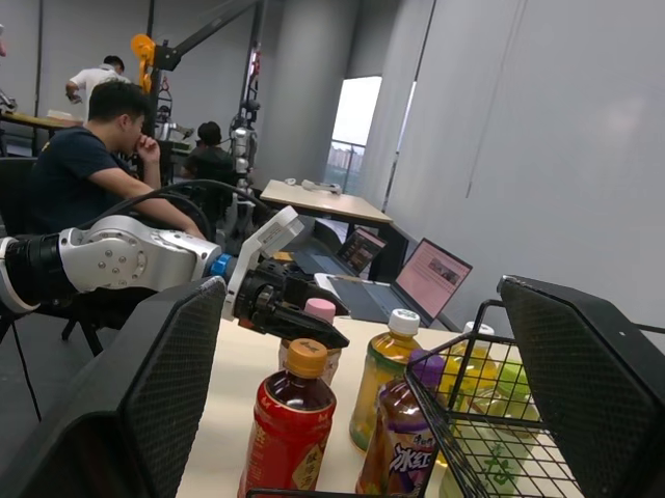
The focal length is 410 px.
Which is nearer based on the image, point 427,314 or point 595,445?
point 595,445

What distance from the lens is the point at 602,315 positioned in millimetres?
72

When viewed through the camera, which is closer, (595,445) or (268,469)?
(595,445)

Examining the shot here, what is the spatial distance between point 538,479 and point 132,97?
4.224 ft

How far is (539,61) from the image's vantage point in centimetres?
105.6

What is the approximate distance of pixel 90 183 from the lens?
1.08 meters

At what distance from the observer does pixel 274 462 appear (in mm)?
279

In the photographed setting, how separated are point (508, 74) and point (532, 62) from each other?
105 millimetres

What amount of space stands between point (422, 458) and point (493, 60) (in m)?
1.32

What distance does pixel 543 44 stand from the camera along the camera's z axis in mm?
1048

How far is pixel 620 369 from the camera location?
6.3cm

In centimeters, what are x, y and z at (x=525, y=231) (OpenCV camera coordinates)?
(47.2, -5.2, 100.9)

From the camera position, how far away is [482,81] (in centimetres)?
132.9

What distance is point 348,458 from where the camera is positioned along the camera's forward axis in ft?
1.28

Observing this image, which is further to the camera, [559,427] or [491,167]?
[491,167]

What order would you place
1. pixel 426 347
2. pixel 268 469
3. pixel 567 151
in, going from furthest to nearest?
pixel 567 151 → pixel 426 347 → pixel 268 469

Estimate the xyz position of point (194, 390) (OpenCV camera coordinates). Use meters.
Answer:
(-0.028, 0.027, 0.080)

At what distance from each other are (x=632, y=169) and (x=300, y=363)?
0.78 meters

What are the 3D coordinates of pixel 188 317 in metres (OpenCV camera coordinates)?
(-0.028, 0.012, 0.077)

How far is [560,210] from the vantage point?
902 millimetres

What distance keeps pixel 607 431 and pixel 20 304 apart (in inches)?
15.62

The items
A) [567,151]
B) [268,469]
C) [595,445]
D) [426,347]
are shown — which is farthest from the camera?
[567,151]
